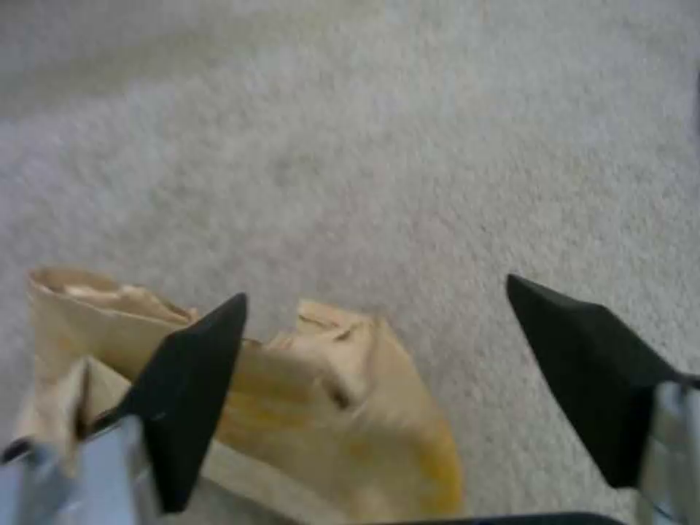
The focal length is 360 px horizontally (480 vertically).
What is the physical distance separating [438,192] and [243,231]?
13.4 centimetres

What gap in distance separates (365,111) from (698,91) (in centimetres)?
36.0

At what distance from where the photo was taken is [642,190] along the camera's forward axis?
28.3 cm

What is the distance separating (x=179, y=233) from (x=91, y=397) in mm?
93

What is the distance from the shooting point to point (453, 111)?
301 millimetres

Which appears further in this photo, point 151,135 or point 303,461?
point 151,135

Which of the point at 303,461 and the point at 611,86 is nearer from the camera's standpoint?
the point at 303,461

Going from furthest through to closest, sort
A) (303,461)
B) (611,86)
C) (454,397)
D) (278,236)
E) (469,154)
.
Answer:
(611,86), (469,154), (278,236), (454,397), (303,461)

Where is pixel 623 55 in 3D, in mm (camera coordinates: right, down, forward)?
(300, -168, 390)

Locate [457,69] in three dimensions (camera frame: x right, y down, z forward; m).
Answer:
(0.100, -0.132, 0.333)

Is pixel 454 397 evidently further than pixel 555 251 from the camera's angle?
No

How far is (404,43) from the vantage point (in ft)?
1.127

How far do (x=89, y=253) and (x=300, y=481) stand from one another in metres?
0.156

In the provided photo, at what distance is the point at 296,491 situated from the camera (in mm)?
133

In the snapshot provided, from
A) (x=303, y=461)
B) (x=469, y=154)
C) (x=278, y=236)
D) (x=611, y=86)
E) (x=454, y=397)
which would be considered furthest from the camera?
(x=611, y=86)

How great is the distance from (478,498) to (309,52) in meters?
0.285

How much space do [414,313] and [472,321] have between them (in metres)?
0.034

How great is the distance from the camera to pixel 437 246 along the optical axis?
230 millimetres

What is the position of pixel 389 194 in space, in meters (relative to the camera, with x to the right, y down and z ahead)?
(0.027, -0.033, 0.247)

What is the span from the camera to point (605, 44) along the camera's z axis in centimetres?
39.6

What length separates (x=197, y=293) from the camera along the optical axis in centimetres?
19.5

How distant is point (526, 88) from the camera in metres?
0.333

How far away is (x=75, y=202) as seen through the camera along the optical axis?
0.698ft
